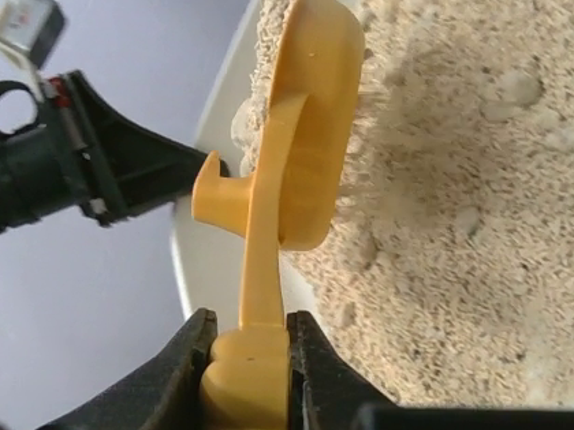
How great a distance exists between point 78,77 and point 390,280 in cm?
23.7

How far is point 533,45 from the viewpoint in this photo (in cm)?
28.1

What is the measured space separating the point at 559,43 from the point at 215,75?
0.591 m

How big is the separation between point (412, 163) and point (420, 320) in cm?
8.7

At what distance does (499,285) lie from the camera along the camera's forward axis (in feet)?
0.833

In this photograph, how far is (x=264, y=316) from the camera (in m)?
0.127

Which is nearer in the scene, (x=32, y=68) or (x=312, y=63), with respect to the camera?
(x=312, y=63)

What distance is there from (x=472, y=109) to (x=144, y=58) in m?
0.588

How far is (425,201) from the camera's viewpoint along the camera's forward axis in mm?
302

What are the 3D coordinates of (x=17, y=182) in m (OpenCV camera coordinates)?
(-0.173, -0.021, 0.380)

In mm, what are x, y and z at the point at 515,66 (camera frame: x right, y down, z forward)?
(108, -70, 285)

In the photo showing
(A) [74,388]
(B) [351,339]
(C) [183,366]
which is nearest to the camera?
(C) [183,366]

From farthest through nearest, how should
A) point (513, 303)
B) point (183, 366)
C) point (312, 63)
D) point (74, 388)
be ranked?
point (74, 388)
point (513, 303)
point (312, 63)
point (183, 366)

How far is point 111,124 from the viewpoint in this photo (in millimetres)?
394

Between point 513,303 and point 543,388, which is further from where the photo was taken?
point 513,303

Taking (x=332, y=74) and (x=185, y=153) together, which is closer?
(x=332, y=74)

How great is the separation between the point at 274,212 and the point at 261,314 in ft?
0.144

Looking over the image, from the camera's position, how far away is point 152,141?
15.86 inches

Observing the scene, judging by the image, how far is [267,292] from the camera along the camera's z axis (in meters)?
0.134

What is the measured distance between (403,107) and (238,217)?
0.574 ft

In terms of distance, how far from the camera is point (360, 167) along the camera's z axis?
34.9 centimetres

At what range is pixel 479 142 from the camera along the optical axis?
288mm

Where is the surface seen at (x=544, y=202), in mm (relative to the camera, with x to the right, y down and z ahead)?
(109, -5, 251)
